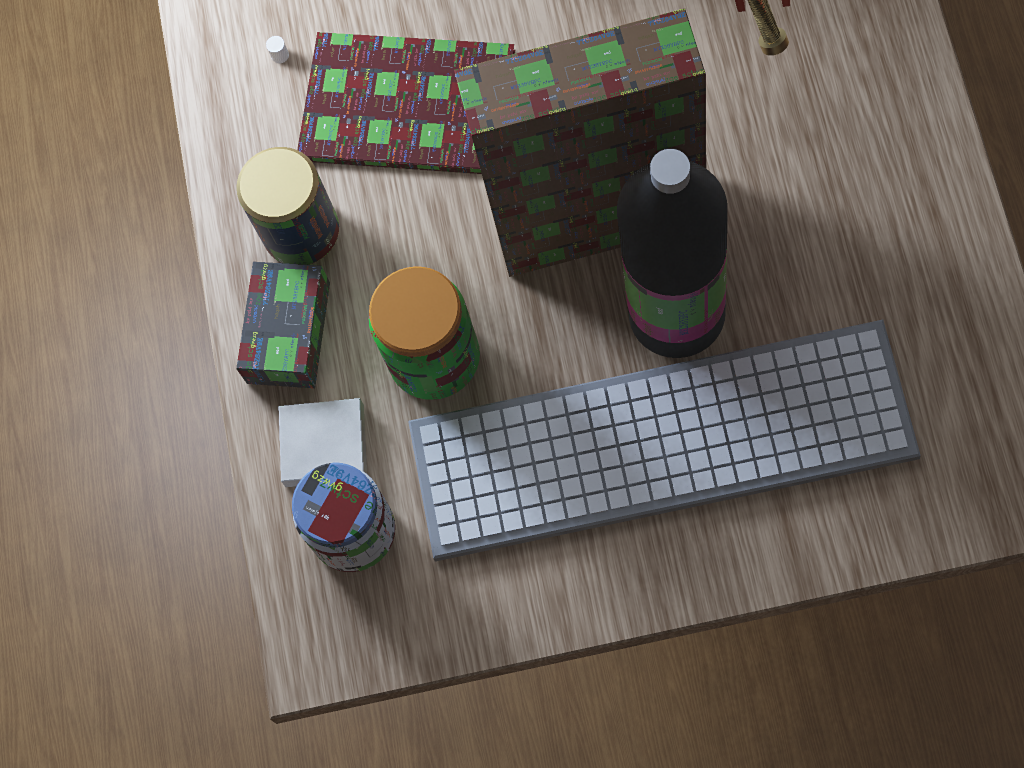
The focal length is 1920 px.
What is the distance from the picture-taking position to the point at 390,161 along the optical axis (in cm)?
180.9

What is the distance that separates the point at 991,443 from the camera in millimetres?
1677

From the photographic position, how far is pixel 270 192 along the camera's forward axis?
1.702 m

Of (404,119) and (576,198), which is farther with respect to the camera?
(404,119)

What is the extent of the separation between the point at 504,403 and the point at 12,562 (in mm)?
1044

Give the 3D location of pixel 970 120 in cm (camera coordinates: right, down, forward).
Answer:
(42.5, -24.4, 177.7)

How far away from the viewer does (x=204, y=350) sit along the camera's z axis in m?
2.578

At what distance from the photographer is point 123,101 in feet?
8.899

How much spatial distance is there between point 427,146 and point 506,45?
0.418 ft

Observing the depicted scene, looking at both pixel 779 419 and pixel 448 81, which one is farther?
pixel 448 81

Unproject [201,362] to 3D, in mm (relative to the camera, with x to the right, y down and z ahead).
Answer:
(-416, -29, 2573)

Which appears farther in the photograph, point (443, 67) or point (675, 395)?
point (443, 67)

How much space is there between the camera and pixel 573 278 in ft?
5.793

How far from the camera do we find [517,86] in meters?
1.503

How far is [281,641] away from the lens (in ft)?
5.522

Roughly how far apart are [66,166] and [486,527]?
125.0 centimetres

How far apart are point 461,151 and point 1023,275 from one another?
1.731 ft
